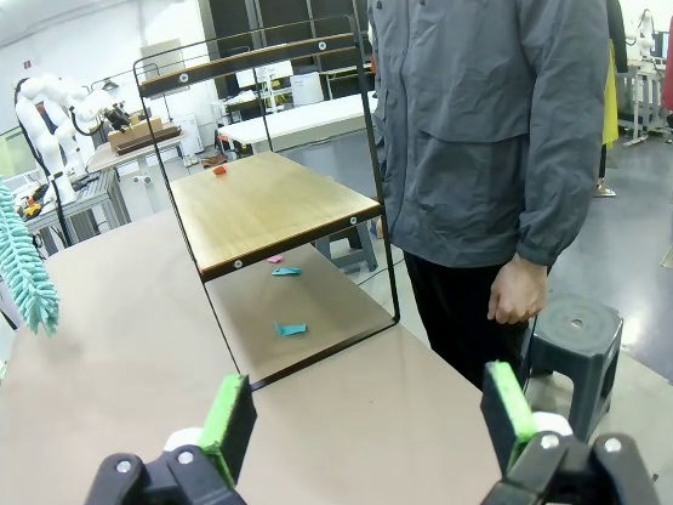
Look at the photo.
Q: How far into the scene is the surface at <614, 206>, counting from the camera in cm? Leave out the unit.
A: 219.7
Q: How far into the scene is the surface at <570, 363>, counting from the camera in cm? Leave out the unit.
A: 99.4
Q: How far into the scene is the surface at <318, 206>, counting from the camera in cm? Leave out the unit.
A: 49.0
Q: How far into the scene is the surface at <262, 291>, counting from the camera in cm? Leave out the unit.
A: 66.7
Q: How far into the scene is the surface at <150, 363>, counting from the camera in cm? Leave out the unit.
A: 55.0
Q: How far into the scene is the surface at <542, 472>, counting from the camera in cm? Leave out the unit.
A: 7.9
